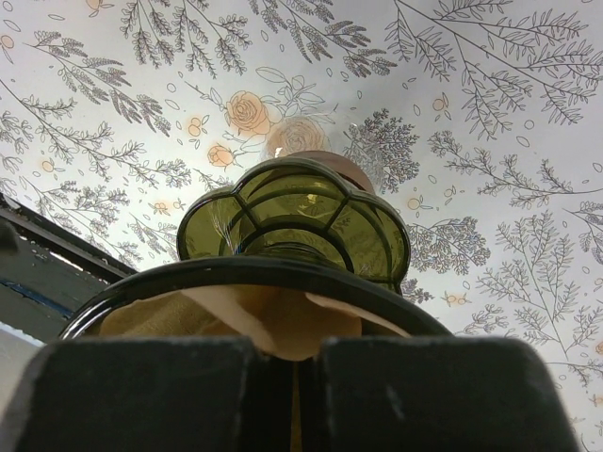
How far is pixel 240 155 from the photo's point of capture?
0.901 feet

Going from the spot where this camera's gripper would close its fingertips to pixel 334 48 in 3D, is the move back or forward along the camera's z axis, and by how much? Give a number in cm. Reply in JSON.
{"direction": "forward", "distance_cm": 8.7}

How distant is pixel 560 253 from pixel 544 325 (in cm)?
7.1

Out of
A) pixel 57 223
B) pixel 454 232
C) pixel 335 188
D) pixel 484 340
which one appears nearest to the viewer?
pixel 484 340

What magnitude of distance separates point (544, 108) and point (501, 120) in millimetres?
26

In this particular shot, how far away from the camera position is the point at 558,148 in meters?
0.249

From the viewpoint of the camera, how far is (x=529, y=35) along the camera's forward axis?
22.2 centimetres

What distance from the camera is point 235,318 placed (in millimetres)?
81

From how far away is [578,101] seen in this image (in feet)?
0.772

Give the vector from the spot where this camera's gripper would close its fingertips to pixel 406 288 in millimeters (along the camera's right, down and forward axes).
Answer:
(92, 34, 163)

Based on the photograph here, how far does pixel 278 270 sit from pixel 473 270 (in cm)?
26.7

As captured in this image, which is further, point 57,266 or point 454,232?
point 57,266

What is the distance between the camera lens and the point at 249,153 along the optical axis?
273 mm

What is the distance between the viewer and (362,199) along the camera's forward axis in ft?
0.465

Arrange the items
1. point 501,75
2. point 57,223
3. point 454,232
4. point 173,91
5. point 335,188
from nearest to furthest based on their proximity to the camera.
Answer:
1. point 335,188
2. point 501,75
3. point 173,91
4. point 454,232
5. point 57,223

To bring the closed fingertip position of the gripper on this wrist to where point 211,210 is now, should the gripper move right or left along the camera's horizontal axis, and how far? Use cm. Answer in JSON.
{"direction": "left", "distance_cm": 3.2}

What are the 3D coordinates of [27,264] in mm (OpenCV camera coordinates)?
(-253, 34, 339)

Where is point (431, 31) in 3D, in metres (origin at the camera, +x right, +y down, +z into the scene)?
(0.081, -0.121, 0.226)

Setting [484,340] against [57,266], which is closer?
[484,340]

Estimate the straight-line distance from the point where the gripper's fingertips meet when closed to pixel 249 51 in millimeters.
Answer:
165

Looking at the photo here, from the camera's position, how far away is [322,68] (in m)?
0.242

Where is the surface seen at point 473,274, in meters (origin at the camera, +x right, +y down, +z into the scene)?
(0.141, 0.038, 0.300)

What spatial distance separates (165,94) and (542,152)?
0.871ft

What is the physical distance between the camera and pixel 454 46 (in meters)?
0.229

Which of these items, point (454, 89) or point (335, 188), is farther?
point (454, 89)

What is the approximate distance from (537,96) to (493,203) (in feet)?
0.251

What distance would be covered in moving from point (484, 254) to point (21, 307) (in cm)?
43.1
